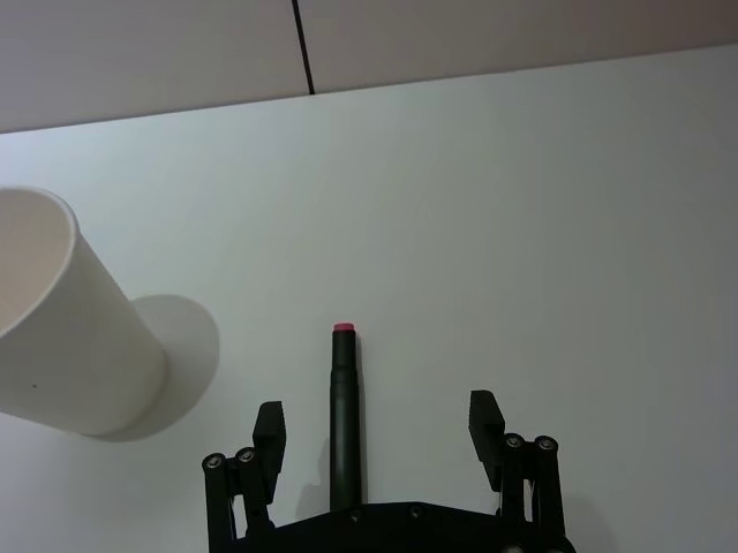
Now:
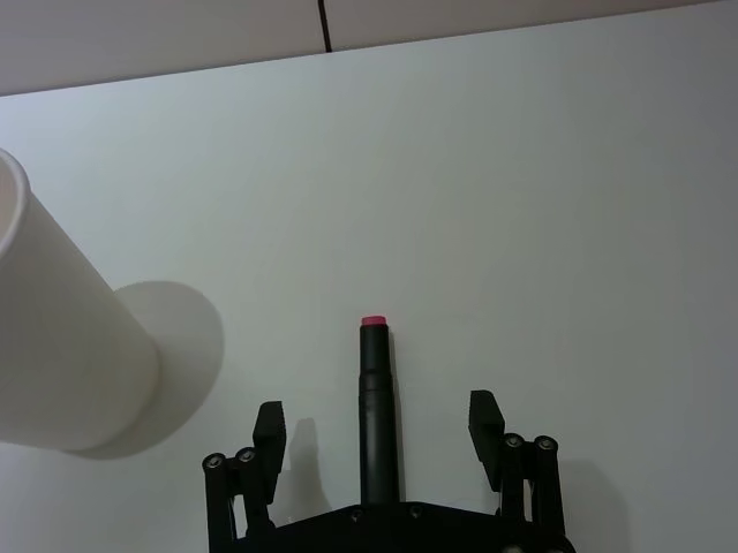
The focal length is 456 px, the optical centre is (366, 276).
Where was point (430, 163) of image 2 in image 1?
[397, 193]
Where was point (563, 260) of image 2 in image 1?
[505, 277]
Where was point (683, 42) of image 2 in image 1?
[614, 89]
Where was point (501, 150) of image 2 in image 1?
[457, 182]
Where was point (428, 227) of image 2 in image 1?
[393, 249]
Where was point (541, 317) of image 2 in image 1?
[485, 324]
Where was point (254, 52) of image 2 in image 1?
[246, 93]
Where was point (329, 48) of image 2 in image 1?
[312, 91]
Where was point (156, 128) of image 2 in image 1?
[159, 161]
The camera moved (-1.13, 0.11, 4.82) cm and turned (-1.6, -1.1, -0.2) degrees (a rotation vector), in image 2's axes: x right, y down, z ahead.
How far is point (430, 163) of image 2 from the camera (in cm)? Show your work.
Same point in image 1: (397, 193)
Lens distortion: small
Corrected for the turn = (397, 193) rotated by (1.6, 1.1, 0.2) degrees = (406, 180)
Disparity in x = 406 - 430 = -24 px
Pixels from centre = 406 - 366 = 40 px
Depth = (focal length · move right - pixels from centre · move ahead) / disparity = (456 · (-1.13) - 40 · 4.82) / (-24) = (-515.28 - 192.8) / (-24) = -708.08 / (-24) = 29.5 cm
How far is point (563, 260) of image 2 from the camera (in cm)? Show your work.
Same point in image 1: (505, 277)
Lens distortion: small
Corrected for the turn = (505, 277) rotated by (1.6, 1.1, 0.2) degrees = (515, 265)
Disparity in x = 515 - 563 = -48 px
Pixels from centre = 515 - 366 = 149 px
Depth = (focal length · move right - pixels from centre · move ahead) / disparity = (456 · (-1.13) - 149 · 4.82) / (-48) = (-515.28 - 718.18) / (-48) = -1233.46 / (-48) = 25.7 cm
